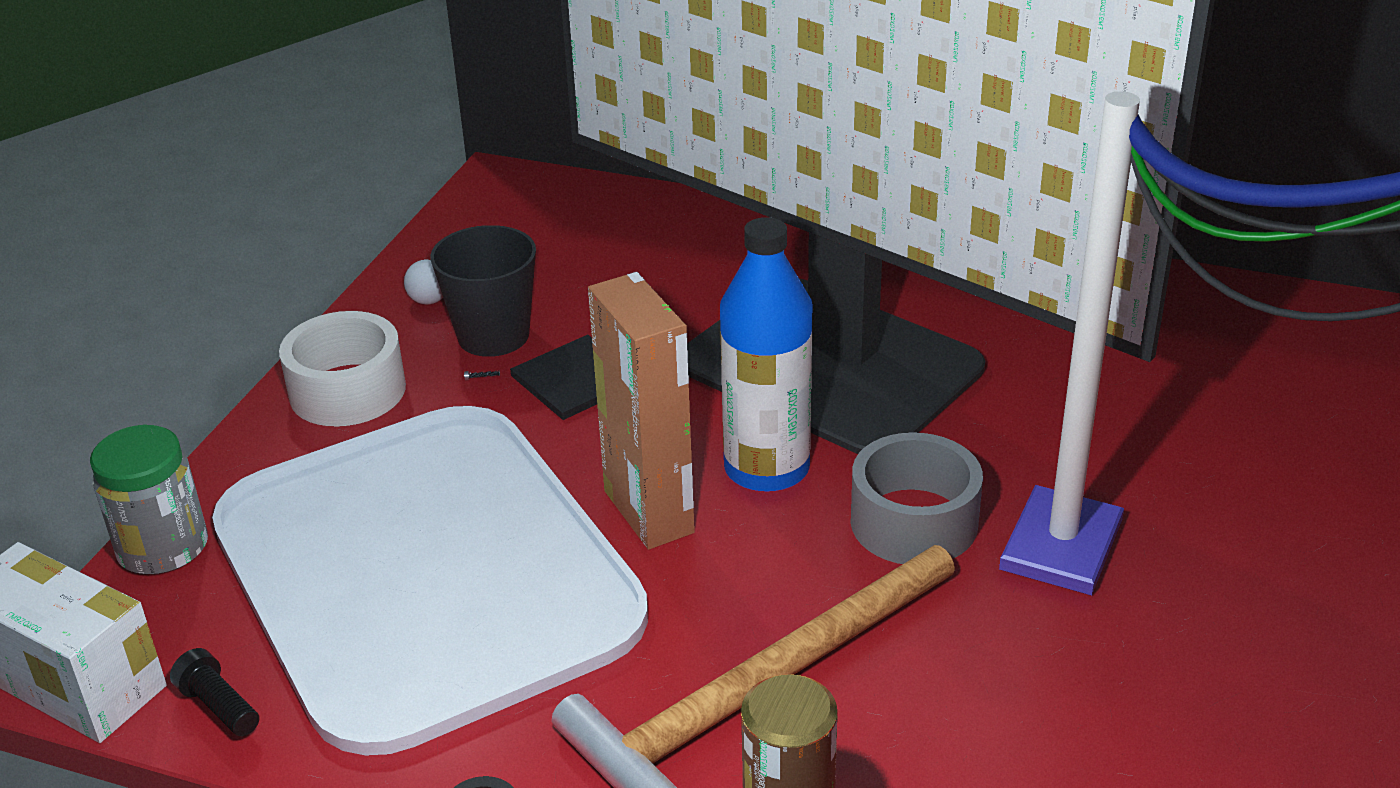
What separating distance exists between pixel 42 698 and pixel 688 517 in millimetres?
456

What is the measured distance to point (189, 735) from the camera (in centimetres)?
109.0

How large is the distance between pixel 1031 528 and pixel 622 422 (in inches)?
12.05

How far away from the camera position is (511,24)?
5.296 feet

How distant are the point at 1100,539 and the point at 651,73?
51.7 centimetres

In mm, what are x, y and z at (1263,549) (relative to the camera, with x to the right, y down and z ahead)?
(407, 112, 1204)

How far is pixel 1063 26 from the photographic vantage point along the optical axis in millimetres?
1090

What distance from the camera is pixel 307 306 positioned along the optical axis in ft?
9.259

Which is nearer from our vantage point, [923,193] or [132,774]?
[132,774]

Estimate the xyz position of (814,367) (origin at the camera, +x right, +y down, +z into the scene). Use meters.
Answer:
(0.095, -0.022, 1.382)

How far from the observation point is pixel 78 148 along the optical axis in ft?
10.830

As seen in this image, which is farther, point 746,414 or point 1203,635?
point 746,414

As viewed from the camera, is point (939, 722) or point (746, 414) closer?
point (939, 722)

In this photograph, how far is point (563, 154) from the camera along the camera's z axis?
1683mm

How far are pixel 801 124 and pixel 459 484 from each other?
1.254 ft

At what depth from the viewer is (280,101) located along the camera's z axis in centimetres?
344.1

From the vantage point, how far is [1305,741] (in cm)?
106.0
